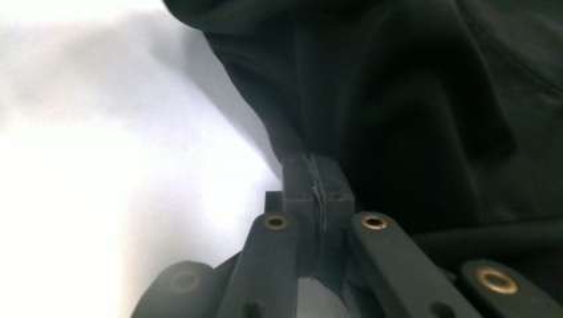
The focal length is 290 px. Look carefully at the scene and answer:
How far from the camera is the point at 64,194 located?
12.9cm

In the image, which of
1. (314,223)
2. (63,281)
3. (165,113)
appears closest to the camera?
(314,223)

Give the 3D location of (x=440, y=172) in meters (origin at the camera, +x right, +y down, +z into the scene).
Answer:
(0.052, 0.005, 0.094)

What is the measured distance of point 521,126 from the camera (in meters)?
0.128

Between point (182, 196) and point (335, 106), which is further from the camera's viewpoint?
point (182, 196)

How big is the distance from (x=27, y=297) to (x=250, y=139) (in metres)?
0.106

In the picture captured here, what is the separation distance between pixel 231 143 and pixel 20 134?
0.106 meters

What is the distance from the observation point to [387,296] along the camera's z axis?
0.052m

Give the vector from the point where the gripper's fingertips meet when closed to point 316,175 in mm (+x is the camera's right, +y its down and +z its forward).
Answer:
(2, -1, -24)

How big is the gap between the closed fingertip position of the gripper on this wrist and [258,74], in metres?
0.051

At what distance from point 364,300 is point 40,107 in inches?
7.06

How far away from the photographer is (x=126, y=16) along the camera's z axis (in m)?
0.186

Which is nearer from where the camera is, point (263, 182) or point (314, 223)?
point (314, 223)

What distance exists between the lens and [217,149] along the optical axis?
0.141m

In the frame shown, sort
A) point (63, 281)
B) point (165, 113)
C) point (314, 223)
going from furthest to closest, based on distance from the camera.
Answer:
point (165, 113) > point (63, 281) > point (314, 223)

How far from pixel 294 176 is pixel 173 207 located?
0.066 m

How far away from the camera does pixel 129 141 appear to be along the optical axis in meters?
0.142

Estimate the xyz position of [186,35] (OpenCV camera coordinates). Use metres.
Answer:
(-0.059, -0.077, 0.179)

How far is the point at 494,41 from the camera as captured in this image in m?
0.156

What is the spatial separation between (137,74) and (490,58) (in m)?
0.193

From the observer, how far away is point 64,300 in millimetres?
108

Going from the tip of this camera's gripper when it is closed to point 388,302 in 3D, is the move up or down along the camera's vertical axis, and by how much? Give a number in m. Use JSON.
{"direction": "down", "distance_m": 0.020}

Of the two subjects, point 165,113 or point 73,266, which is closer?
point 73,266

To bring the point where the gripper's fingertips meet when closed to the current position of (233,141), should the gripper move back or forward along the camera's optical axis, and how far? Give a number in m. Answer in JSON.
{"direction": "forward", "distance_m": 0.031}

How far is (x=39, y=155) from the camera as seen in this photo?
0.138 meters

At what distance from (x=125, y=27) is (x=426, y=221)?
0.200 meters

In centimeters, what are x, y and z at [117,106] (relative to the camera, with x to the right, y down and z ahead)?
(-8.7, -2.8, 15.2)
